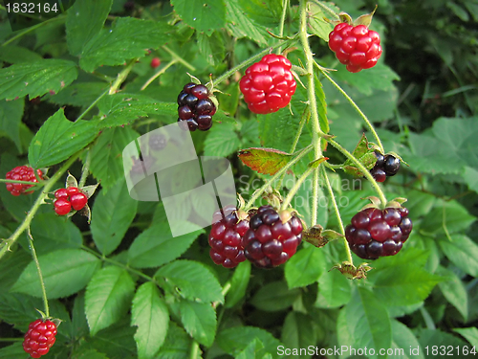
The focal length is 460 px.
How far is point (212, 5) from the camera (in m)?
0.152
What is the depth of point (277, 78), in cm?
12.0
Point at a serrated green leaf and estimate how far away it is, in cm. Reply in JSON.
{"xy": [123, 42], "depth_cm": 17.1}
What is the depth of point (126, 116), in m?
0.142
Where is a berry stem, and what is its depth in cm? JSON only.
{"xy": [337, 213], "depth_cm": 12.0}
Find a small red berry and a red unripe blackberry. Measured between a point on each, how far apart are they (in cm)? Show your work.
Small red berry: at (268, 84), depth ~ 12.0 cm
Red unripe blackberry: at (379, 232), depth ~ 11.4 cm
Gap across the image ~ 4.6 cm
Depth gap = 12.0 - 11.4 = 0.6 cm
Distance = sqrt(gap across the image**2 + depth gap**2) = sqrt(4.6**2 + 0.6**2) = 4.6 cm
